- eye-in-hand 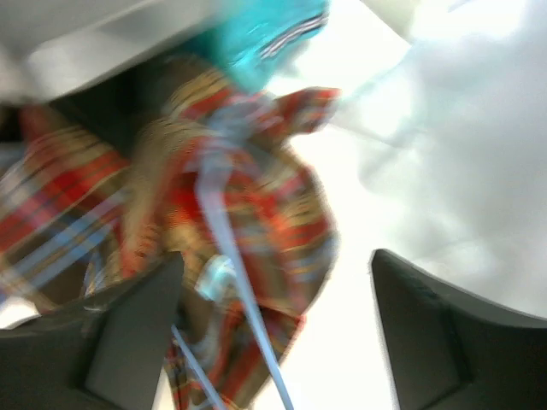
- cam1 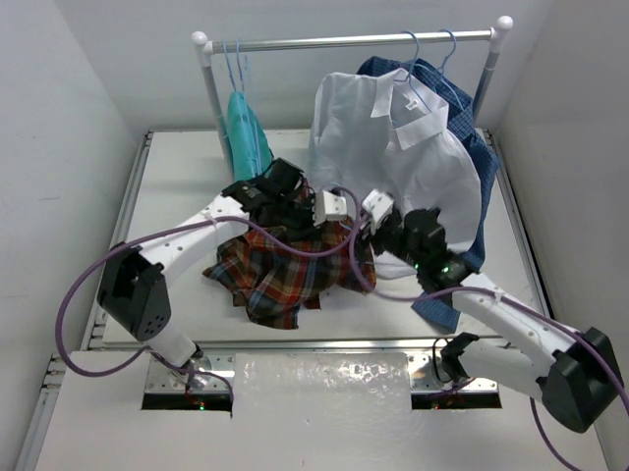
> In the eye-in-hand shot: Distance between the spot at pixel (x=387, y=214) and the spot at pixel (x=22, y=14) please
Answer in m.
0.316
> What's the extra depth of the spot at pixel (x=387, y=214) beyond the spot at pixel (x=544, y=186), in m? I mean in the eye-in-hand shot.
0.099
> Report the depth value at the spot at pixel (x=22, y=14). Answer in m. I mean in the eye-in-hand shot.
0.080
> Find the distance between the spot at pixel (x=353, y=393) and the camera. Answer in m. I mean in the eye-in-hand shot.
0.302
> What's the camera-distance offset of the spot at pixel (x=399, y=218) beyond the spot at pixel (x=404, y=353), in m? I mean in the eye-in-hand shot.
0.221
